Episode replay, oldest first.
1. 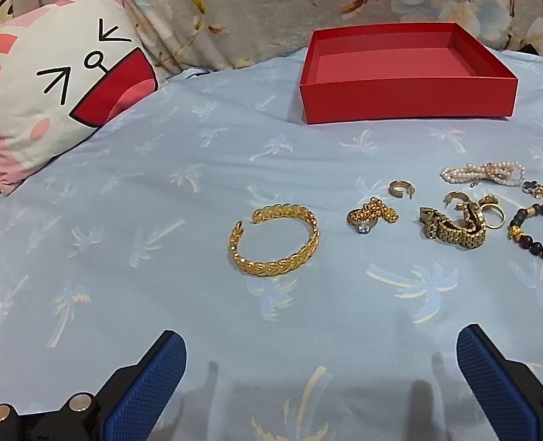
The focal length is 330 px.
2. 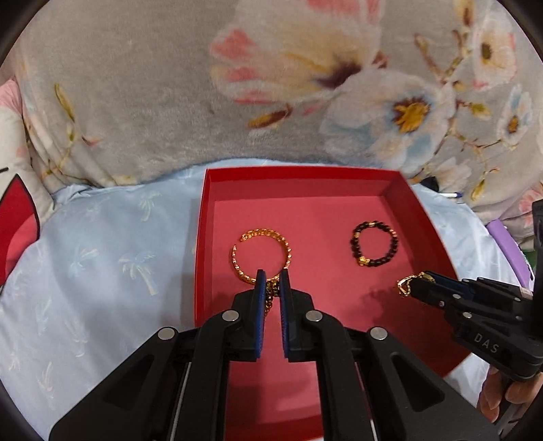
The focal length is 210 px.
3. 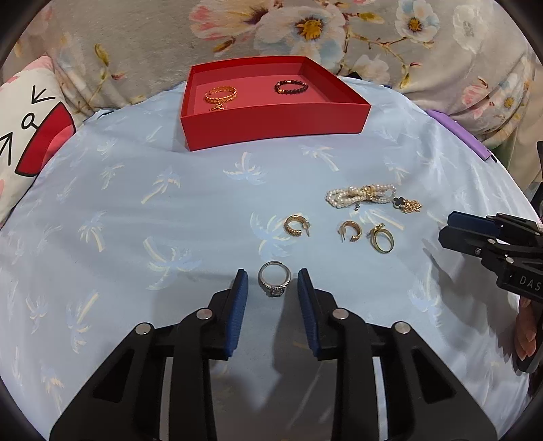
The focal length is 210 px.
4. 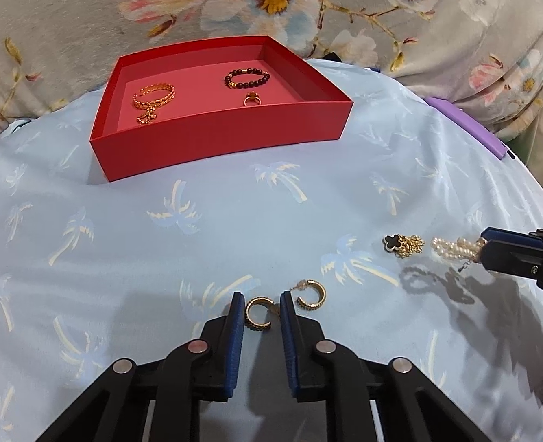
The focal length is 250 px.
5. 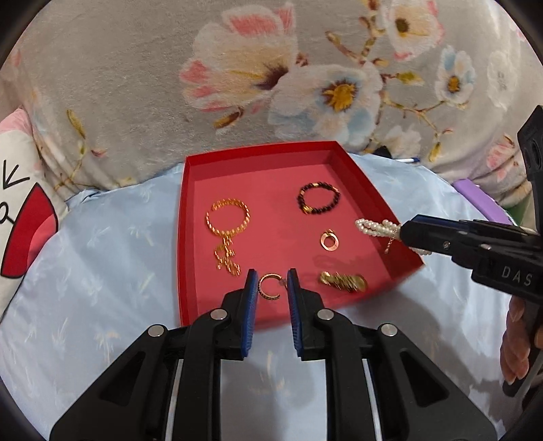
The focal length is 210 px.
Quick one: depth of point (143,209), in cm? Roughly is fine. about 28 centimeters
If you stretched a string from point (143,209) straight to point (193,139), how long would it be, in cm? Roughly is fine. about 15 centimeters
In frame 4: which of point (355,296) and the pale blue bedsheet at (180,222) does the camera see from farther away the pale blue bedsheet at (180,222)
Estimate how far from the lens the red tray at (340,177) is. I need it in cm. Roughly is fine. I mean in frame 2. about 23 centimeters
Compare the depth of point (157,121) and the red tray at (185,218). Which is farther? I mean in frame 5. point (157,121)
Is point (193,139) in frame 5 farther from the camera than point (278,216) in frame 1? yes
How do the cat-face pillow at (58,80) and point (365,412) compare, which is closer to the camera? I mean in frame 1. point (365,412)
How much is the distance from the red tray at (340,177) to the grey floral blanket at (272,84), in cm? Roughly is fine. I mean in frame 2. about 13 centimeters
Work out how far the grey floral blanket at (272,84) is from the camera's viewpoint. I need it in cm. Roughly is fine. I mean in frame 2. about 20 centimeters
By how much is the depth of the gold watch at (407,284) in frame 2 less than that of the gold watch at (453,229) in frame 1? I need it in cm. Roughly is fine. 3 centimeters
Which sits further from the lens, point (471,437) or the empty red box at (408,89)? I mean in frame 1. the empty red box at (408,89)
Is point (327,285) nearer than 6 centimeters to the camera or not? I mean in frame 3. no
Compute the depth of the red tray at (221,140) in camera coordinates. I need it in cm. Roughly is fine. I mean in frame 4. about 21 centimeters
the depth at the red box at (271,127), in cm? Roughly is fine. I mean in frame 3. about 23 centimeters
